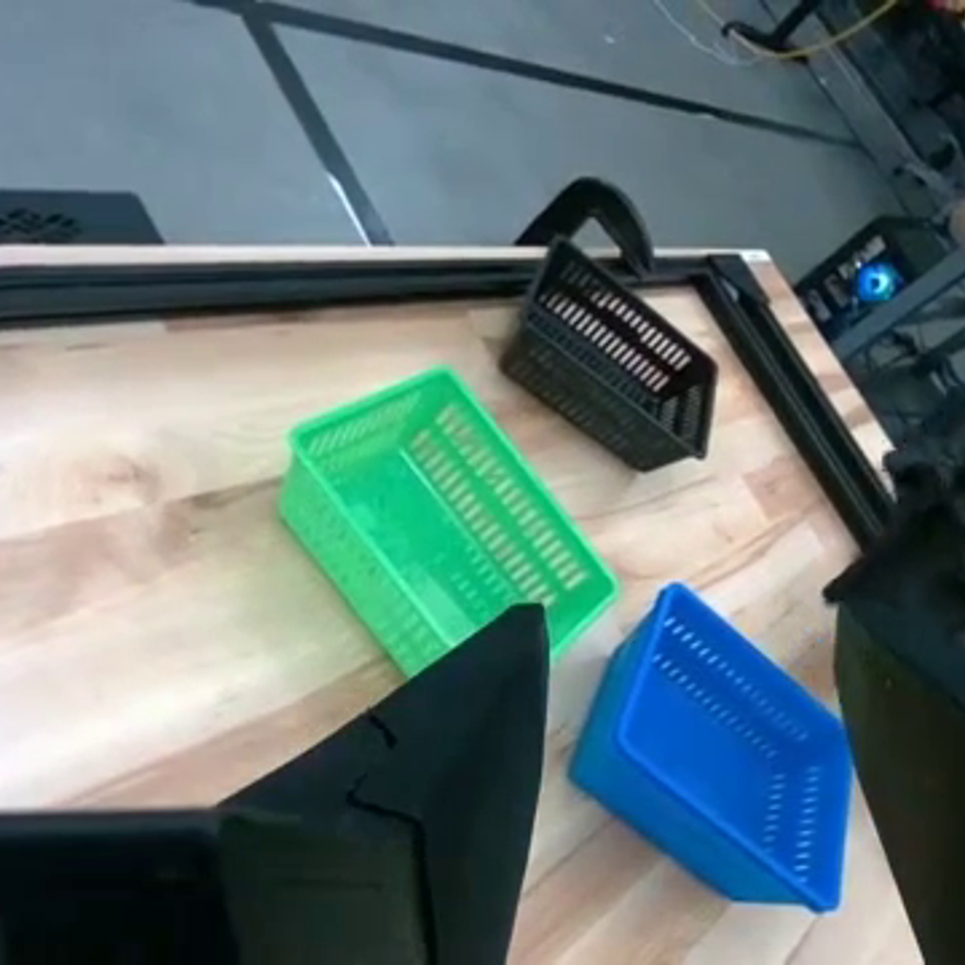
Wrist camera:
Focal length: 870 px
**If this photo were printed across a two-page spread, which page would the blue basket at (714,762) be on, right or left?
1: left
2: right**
2: right

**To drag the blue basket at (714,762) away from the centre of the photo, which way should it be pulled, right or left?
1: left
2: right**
2: right

